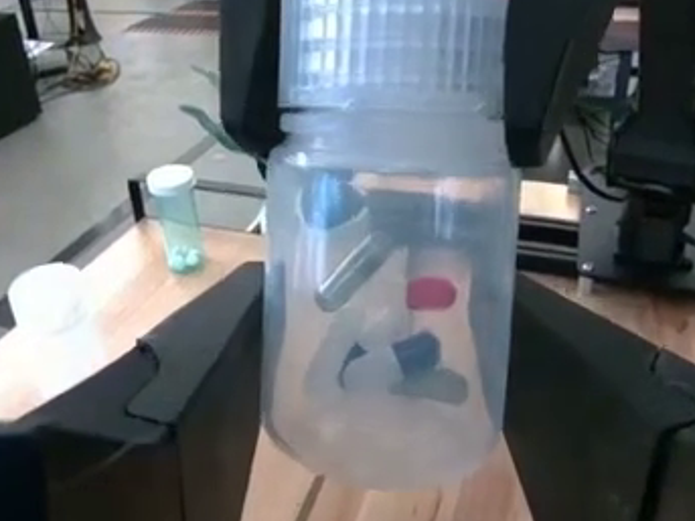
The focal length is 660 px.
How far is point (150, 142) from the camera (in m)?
3.16
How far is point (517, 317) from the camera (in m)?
0.09
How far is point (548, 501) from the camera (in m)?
0.08
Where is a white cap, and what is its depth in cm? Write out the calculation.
Location: (49, 290)
Opposite edges: (39, 265), (60, 329)
Apparent span = sqrt((60 - 39)**2 + (329 - 265)**2) = 67 px
Real span ~ 3.1 cm
Depth = focal length * real span / apparent span = 660 * 3.1 / 67 = 30.5 cm
